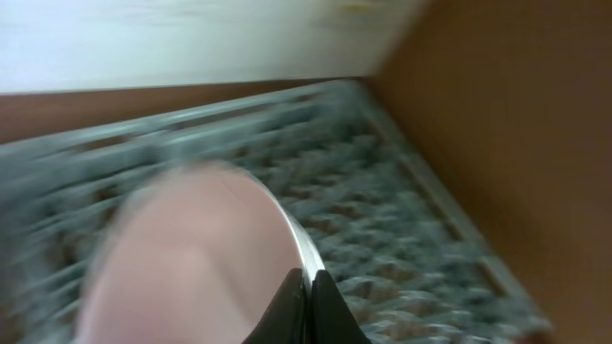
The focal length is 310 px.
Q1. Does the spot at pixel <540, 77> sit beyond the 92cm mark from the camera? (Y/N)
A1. N

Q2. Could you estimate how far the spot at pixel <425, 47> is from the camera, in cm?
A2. 65.6cm

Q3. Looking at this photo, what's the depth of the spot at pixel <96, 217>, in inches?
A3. 13.9in

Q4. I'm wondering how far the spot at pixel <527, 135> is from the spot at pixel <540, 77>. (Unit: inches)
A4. 3.7in

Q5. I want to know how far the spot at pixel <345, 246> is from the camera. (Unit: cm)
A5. 46.2cm

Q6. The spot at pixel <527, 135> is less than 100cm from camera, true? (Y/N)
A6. Y

